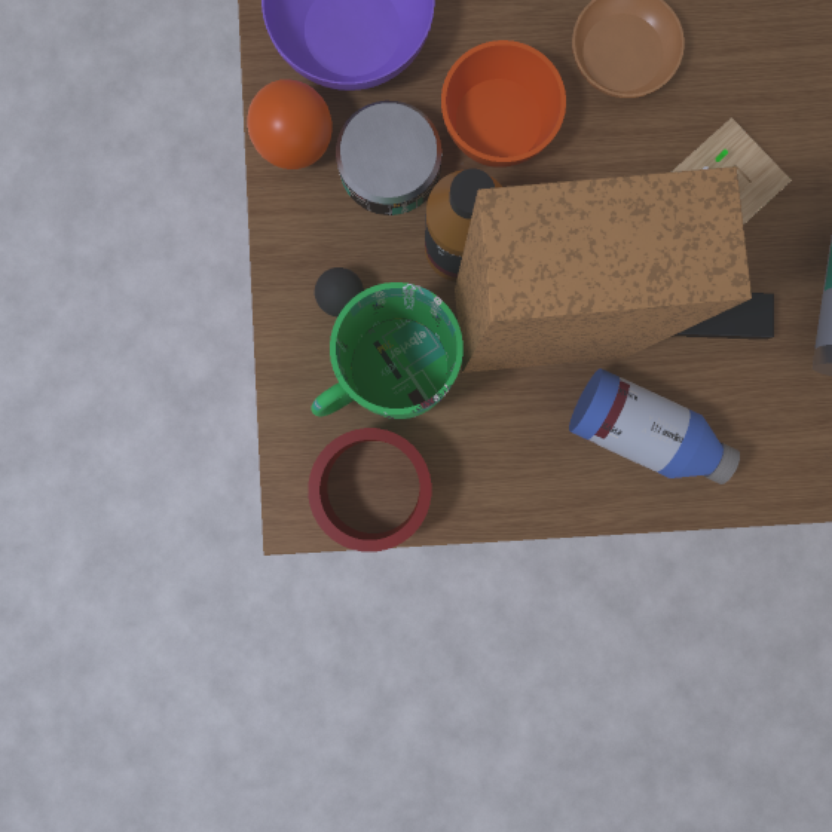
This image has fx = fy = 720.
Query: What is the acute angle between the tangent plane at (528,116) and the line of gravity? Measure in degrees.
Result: 90
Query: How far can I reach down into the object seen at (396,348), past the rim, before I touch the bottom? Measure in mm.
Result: 100
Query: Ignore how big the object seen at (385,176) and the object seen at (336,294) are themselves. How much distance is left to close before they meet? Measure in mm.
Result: 56
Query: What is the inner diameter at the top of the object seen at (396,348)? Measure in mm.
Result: 83
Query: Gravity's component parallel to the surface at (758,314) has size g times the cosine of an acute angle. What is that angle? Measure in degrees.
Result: 90
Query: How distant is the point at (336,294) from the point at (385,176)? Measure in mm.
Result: 104
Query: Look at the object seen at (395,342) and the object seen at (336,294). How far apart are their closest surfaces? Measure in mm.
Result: 12
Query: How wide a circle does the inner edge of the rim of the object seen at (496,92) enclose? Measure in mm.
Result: 92
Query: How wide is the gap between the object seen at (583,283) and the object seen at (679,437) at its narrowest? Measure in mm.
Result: 10
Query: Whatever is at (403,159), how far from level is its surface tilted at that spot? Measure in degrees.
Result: 0
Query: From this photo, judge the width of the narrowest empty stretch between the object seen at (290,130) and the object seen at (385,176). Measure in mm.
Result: 6
